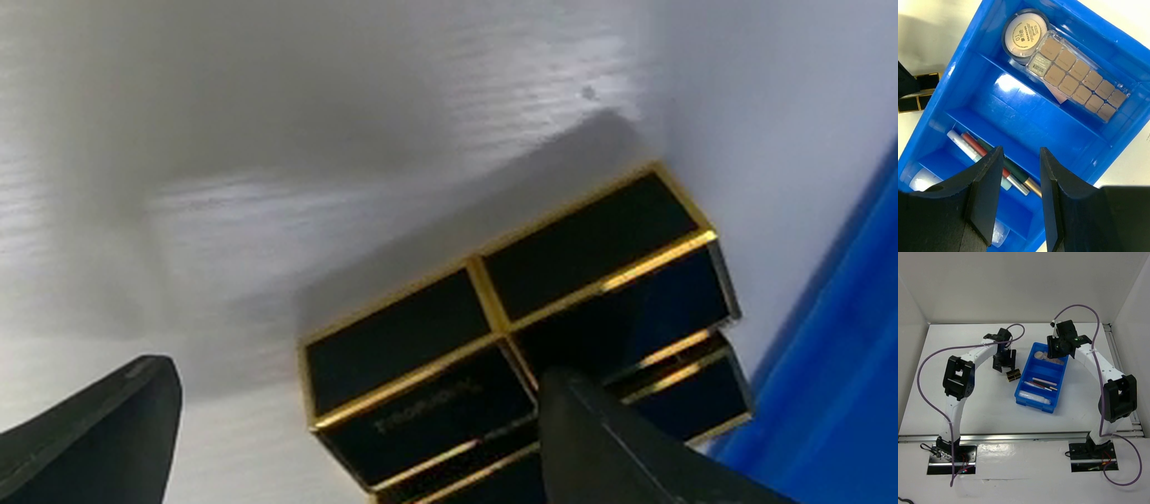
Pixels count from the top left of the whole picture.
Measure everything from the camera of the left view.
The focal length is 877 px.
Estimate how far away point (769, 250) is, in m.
0.17
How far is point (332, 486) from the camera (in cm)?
18.9
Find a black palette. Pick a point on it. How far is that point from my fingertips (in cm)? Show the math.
Where the fingertips would meet: at (350, 381), depth ≈ 14.9 cm
Black palette: at (510, 366), depth ≈ 14.7 cm
Forward = object depth - fingertip depth = 14.7 - 14.9 = -0.2 cm
Right of the fingertips ≈ 2.7 cm
Down from the fingertips ≈ -0.3 cm
Distance = √(forward² + right² + down²) = √((-0.2)² + 2.7² + (-0.3)²) = 2.7 cm
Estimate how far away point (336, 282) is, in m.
0.15
